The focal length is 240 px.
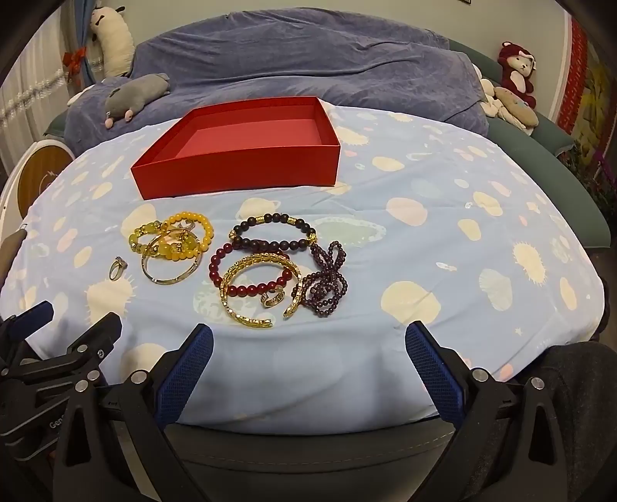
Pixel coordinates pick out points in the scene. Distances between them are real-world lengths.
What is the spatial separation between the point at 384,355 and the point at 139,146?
0.554 meters

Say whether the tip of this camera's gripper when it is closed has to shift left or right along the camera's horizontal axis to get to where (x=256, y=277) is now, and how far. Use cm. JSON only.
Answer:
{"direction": "left", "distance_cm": 4.2}

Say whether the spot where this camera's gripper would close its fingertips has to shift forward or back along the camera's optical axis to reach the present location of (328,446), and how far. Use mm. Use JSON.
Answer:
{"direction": "back", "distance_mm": 19}

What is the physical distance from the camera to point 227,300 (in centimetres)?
16.8

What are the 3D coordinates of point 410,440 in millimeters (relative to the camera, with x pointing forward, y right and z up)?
(107, 63, -112)

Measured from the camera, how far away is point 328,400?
0.411 feet

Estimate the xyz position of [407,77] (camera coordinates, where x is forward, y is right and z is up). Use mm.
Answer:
(909, 513, 959)

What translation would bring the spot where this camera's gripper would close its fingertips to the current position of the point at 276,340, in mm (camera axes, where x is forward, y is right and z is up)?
(20, -23, -16)

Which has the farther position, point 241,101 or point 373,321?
point 241,101

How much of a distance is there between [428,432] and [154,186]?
0.346 m

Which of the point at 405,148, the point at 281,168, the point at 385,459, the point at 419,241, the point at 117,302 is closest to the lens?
the point at 385,459

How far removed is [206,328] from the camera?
106 millimetres

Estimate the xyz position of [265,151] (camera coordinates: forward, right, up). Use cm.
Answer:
(21.8, -4.4, 10.7)

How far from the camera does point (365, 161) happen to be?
29.8 centimetres

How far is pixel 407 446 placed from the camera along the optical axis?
4.09 inches

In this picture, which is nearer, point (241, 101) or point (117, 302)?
point (117, 302)

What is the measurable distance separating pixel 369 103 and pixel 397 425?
41.25 inches

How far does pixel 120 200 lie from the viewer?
24.8 centimetres

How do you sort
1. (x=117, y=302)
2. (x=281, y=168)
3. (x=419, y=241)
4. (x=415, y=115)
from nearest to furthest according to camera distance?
(x=117, y=302) < (x=419, y=241) < (x=281, y=168) < (x=415, y=115)

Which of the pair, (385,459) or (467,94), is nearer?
(385,459)

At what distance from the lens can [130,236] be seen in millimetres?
201

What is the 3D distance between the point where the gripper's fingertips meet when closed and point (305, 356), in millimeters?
28

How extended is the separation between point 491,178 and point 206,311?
0.460 m

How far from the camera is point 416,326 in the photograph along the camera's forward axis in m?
0.104

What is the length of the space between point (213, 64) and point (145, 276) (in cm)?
140.8

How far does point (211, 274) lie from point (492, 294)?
9.64 inches

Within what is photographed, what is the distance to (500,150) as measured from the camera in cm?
44.4
